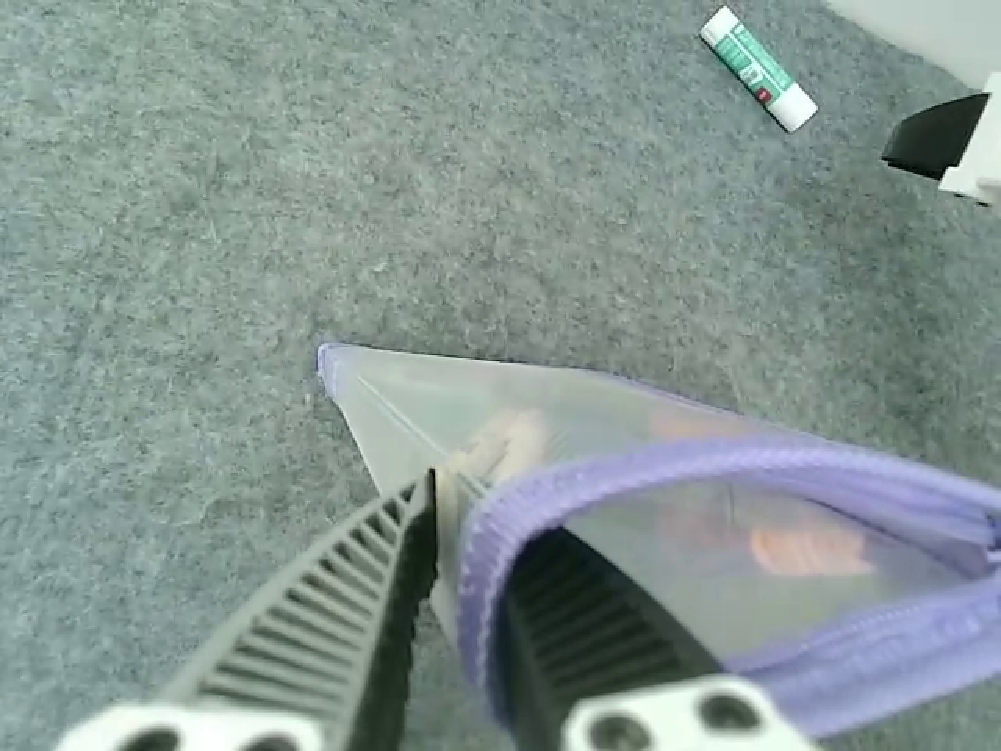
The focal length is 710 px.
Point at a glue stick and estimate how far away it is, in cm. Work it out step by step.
Pixel: (759, 69)
Endpoints: (743, 83), (772, 57)
Span in the image = √((772 - 743)² + (83 - 57)²) = 39 px
Real span ≈ 1.9 cm
Depth = focal length × real span / span in the image = 710 × 1.9 / 39 = 34.6 cm
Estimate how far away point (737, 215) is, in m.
0.341
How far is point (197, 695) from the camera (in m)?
0.083
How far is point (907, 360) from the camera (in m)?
0.371
